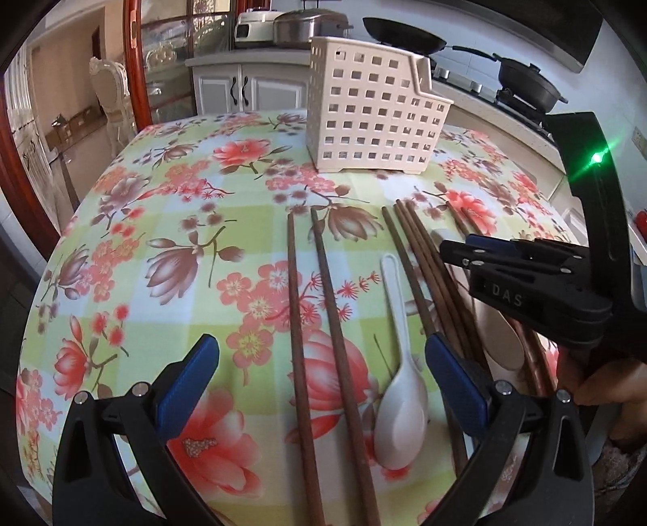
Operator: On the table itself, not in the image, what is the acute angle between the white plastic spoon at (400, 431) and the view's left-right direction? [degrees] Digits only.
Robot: 84
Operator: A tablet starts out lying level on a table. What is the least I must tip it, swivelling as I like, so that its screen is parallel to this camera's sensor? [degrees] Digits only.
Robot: 38
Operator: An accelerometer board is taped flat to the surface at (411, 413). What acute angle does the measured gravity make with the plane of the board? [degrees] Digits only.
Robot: 76
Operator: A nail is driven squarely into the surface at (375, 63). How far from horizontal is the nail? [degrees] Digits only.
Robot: 1
